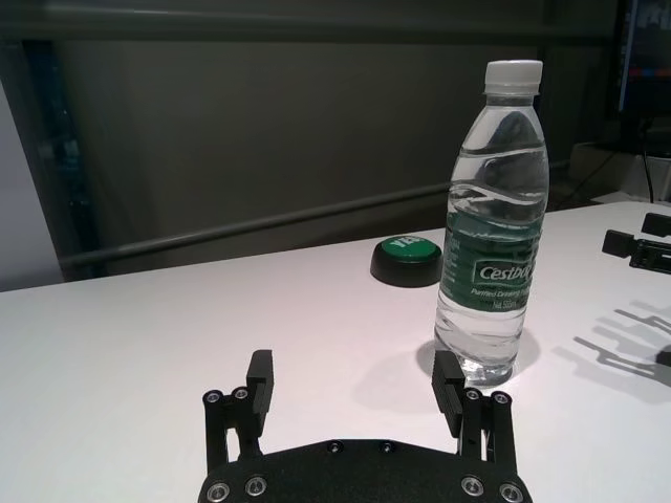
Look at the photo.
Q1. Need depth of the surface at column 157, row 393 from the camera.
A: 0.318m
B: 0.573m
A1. A

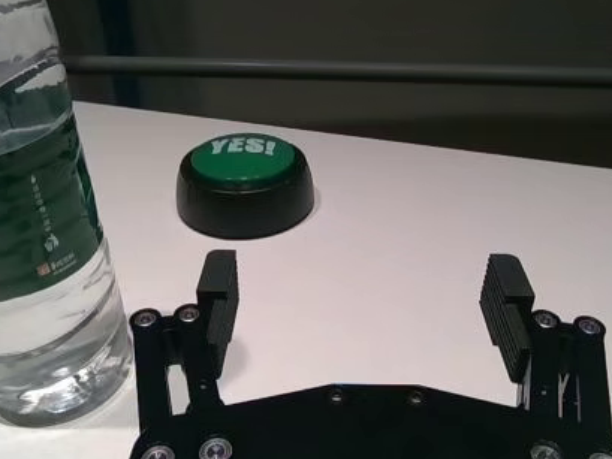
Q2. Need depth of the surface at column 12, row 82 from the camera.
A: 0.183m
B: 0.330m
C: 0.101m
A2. A

